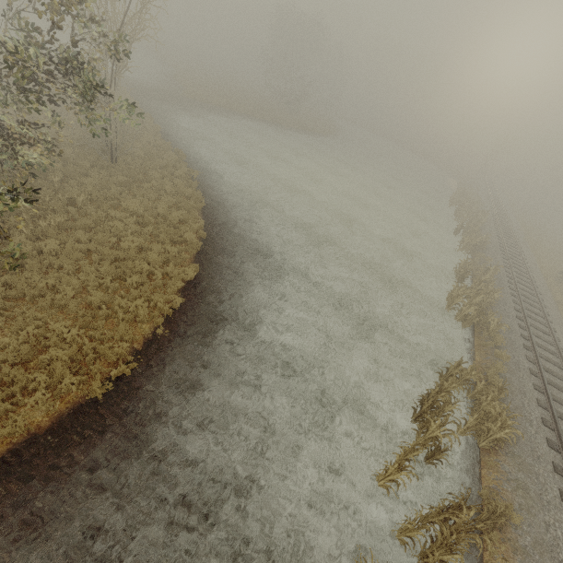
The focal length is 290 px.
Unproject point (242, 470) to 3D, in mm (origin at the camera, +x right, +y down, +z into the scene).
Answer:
(-1028, 5009, 7798)

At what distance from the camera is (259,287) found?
13.5 metres

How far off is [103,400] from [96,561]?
334 centimetres

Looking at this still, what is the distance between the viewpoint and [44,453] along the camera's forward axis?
6.67 meters

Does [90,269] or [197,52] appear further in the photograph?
[197,52]

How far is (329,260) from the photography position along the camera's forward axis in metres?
17.5

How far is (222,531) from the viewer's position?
6.74 meters

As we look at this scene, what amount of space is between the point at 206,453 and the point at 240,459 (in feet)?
3.06

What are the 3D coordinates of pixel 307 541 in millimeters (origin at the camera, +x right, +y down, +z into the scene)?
(624, 6293, 7121)

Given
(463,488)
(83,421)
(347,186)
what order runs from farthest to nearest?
1. (347,186)
2. (463,488)
3. (83,421)

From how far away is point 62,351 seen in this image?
318 inches

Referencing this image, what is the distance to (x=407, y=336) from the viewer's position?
14.4m

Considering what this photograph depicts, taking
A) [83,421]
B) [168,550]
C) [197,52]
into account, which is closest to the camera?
[168,550]

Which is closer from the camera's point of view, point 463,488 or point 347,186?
point 463,488

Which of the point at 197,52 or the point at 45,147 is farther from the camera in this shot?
the point at 197,52

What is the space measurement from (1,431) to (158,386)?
3.36 m

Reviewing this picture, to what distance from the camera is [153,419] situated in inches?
313

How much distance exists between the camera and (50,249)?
10769mm
